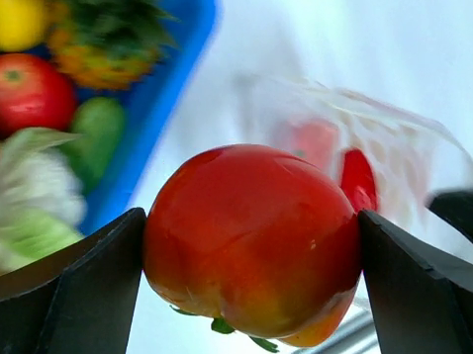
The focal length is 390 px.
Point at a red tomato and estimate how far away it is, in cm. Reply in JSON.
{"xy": [20, 87], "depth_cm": 31.3}
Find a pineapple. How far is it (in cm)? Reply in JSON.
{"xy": [108, 6], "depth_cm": 26.6}
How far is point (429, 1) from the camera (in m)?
0.57
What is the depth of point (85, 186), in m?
0.36
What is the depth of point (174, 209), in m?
0.12
